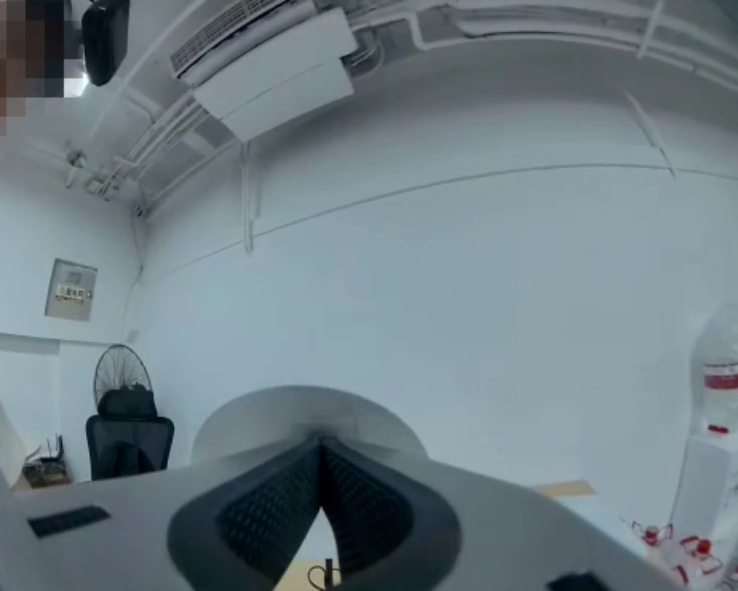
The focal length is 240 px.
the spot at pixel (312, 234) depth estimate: 1.3m
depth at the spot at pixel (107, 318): 1.6m
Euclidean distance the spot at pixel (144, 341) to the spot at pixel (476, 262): 2.7m
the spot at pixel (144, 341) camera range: 1.7m
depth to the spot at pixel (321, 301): 1.2m
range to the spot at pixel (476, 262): 1.0m
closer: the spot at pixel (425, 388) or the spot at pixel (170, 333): the spot at pixel (425, 388)
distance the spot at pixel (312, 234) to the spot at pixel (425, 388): 1.0m
